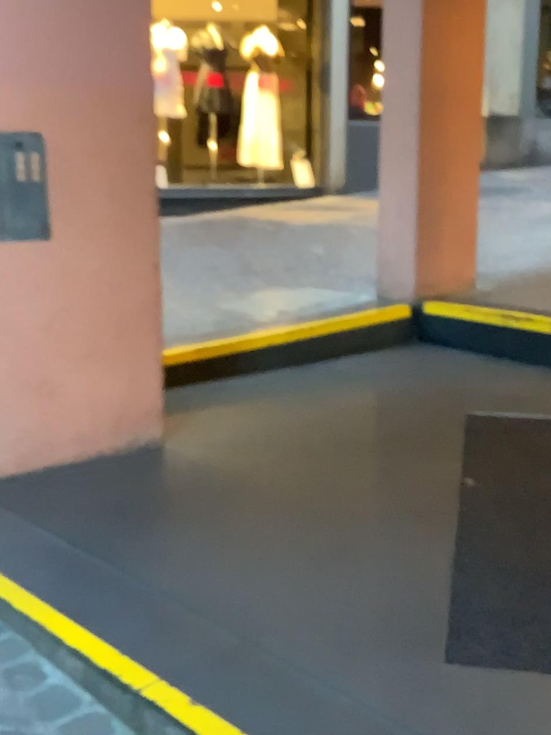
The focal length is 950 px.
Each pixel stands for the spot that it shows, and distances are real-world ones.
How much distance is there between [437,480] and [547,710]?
116 cm

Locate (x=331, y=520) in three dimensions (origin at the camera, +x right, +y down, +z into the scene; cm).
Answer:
(15, 40, 248)

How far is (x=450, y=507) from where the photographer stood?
2.57m

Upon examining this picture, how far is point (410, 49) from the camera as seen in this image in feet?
15.7

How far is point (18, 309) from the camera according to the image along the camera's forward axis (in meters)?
2.77

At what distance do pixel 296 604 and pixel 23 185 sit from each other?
4.75 ft

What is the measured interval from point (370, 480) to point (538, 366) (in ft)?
5.58

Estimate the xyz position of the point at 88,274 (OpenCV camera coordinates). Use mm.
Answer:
(-568, -286, 2892)

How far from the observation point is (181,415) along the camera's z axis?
11.4 feet

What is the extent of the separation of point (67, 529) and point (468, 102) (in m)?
3.34

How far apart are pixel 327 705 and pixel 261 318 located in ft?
10.8

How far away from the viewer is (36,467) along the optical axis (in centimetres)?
288

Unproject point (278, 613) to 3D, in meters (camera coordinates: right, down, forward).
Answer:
(0.01, 0.51, 1.99)

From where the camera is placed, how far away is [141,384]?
3.07 meters

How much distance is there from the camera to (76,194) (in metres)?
2.82

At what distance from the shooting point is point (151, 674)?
69.4 inches

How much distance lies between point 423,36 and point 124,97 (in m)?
2.38

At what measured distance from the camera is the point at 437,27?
15.4ft
